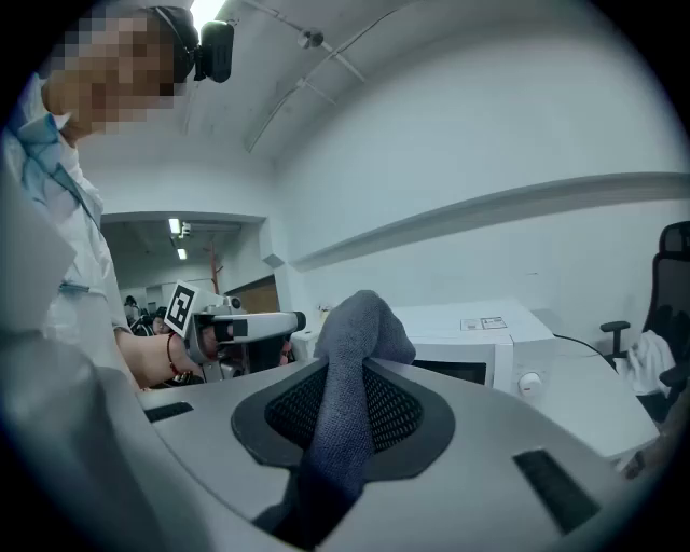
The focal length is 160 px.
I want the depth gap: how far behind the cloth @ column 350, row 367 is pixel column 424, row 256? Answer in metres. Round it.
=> 1.0 meters
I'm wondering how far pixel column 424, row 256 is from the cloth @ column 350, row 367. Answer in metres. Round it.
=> 1.2 meters
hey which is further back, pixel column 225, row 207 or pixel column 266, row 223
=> pixel column 266, row 223
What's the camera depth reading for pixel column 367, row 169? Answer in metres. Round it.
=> 1.2 meters
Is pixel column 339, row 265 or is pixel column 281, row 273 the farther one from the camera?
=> pixel column 281, row 273
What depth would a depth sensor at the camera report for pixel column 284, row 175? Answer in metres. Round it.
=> 2.0 meters
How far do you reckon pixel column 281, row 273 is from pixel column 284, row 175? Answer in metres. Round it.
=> 1.4 meters
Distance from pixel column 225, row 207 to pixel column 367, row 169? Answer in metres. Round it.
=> 1.7 meters
